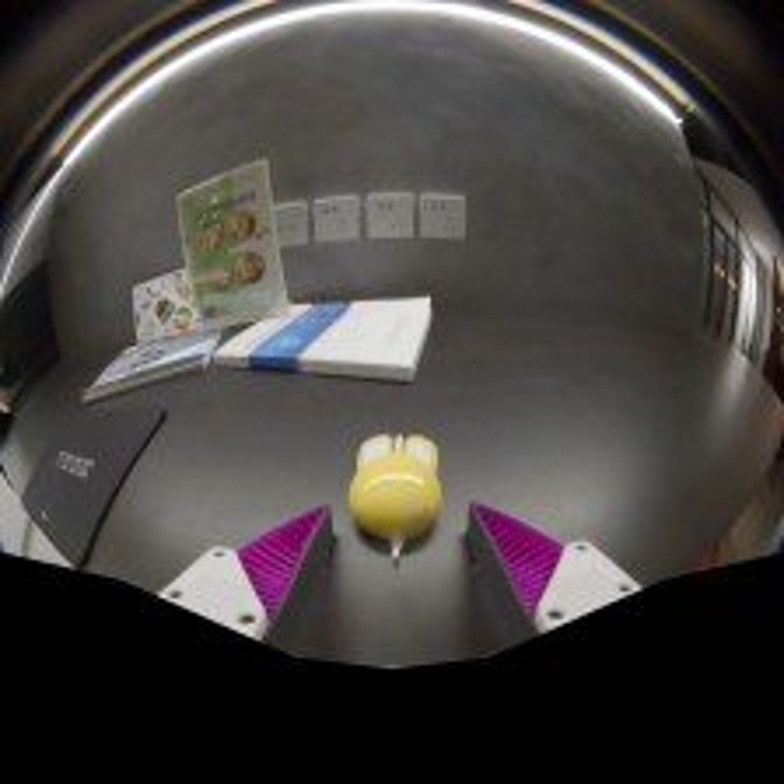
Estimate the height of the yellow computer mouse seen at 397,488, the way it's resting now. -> Approximately 4.0 cm.
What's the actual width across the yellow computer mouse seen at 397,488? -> Approximately 5.4 cm.
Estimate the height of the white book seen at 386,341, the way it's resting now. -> Approximately 3.7 cm.
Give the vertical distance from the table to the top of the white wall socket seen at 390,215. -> Approximately 23.1 cm.
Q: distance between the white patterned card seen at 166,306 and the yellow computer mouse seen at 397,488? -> Approximately 67.9 cm.
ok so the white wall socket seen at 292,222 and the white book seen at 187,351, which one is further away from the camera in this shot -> The white wall socket.
